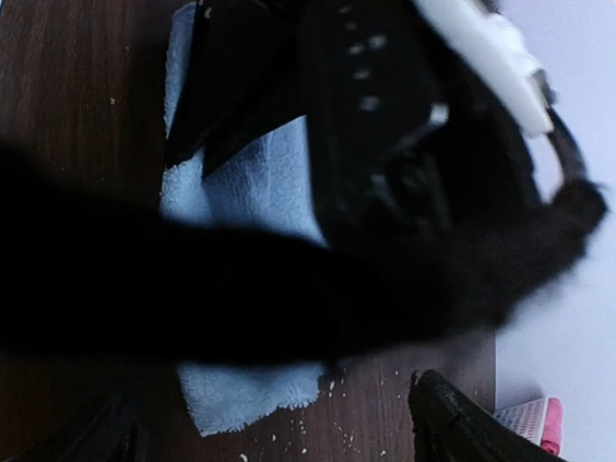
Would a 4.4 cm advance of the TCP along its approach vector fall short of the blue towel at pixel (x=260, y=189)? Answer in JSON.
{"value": true}
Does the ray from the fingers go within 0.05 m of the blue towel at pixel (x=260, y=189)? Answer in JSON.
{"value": true}
